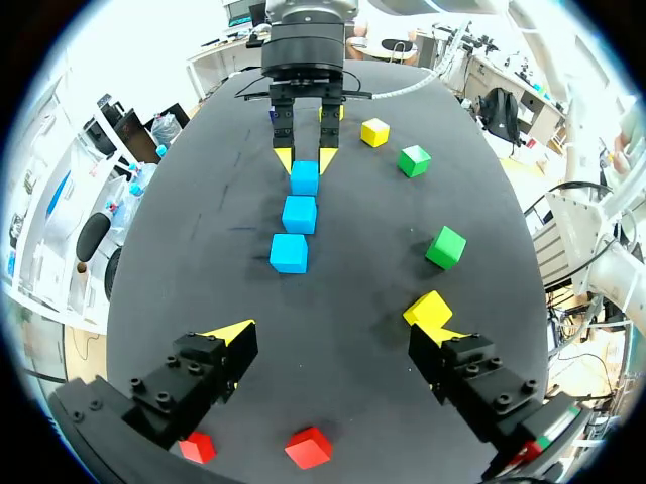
From the surface at (195, 299) to the surface at (480, 226) it is 369 mm.
The z-distance from the camera to the surface at (195, 299) is 204 mm.
From the look of it, the surface at (422, 126) is 318 mm from the camera.
Measured point to point, the surface at (414, 259) and the surface at (307, 389) are 173 mm apart.
The surface at (414, 259) is at a depth of 218 mm.
Measured from the camera, the farther of the surface at (247, 294) and the surface at (270, 117) is the surface at (270, 117).
Of the surface at (480, 226) and the surface at (307, 389), the lower depth value goes to the surface at (307, 389).
